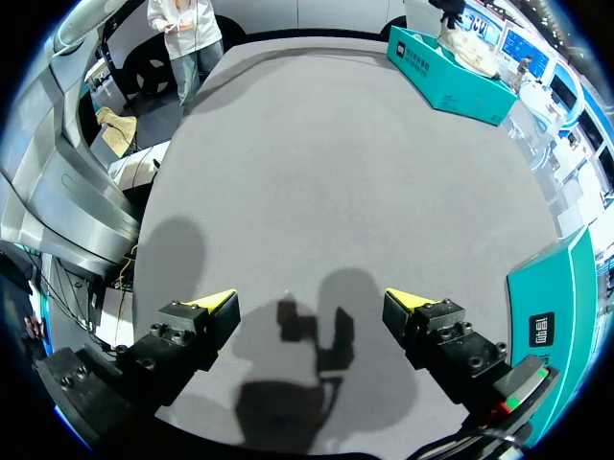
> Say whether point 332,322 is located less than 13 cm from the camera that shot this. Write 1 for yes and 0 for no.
0
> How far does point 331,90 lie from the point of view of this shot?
I'd estimate 40 cm.
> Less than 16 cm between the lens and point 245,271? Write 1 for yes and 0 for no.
0
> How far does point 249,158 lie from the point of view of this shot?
About 31 cm from the camera.
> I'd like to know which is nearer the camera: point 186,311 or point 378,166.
I'd say point 186,311.
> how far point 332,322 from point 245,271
It comes to 12 cm.
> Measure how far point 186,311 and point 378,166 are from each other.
The distance is about 31 cm.
